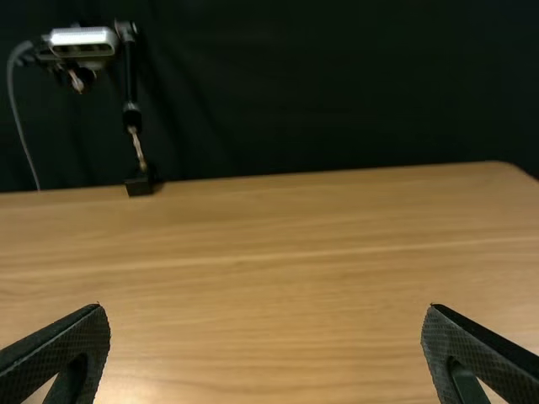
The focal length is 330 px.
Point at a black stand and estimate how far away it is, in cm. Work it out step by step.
Pixel: (141, 184)
Opposite edges: (132, 23), (141, 194)
Size in pixels = sqrt((141 - 132)^2 + (194 - 23)^2) = 171 px
Actual size: about 32.9 cm
Depth = focal length * actual size / size in pixels = 330 * 32.9 / 171 = 63.5 cm
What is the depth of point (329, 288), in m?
0.389
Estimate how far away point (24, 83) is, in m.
0.672
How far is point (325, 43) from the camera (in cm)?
60.7
